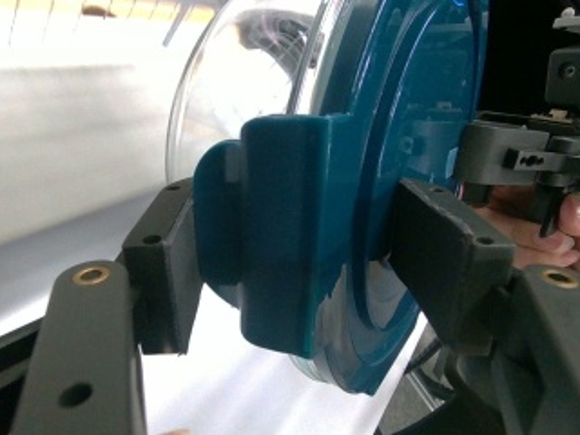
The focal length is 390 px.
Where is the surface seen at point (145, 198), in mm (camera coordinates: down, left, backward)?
(-16, 123, -332)

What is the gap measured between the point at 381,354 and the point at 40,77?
0.331m

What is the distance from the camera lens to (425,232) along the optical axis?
9.8 cm

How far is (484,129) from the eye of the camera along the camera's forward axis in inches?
6.51

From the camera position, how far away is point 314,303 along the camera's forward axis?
90 mm

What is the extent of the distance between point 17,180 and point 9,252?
49mm

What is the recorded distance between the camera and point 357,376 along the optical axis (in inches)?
5.00

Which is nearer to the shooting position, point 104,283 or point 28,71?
point 104,283

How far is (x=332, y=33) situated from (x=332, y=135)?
2.9 cm

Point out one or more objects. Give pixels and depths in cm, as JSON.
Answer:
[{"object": "container", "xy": [290, 182], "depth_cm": 8.4}]

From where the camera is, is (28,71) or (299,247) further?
(28,71)

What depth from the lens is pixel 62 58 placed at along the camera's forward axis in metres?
0.334

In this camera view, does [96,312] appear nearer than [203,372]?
Yes

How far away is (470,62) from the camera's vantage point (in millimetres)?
168

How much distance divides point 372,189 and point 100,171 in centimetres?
26.4

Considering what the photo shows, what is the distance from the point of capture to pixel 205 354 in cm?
29.8

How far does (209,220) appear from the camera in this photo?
98 millimetres

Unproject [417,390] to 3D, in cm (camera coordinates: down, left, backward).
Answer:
(83.4, -61.3, -190.7)
